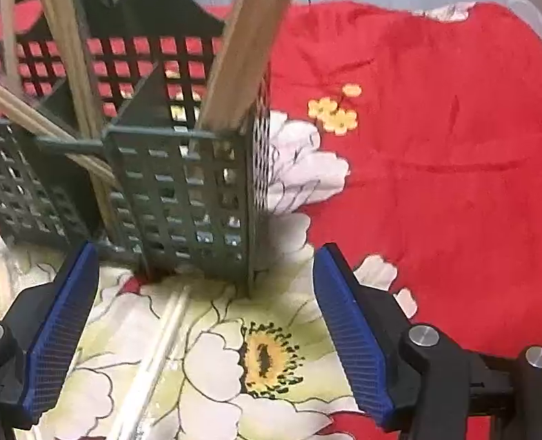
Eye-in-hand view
1. Tell me the distance from the camera to the point at (405, 183).
around 27.4 centimetres
2. Tell me the distance from the camera to the cloth at (486, 141).
around 29.5 centimetres
3. Tell me the distance from the camera to the point at (248, 10).
around 11.8 centimetres
4. Tell me the distance from the camera to the point at (409, 181).
around 27.5 centimetres
5. Tell me the distance from the camera to the point at (494, 278).
around 22.0 centimetres
6. Tell me the distance from the camera to the point at (334, 213).
around 26.2 centimetres
7. Give me the range from the camera to the point at (525, 281).
around 21.4 centimetres
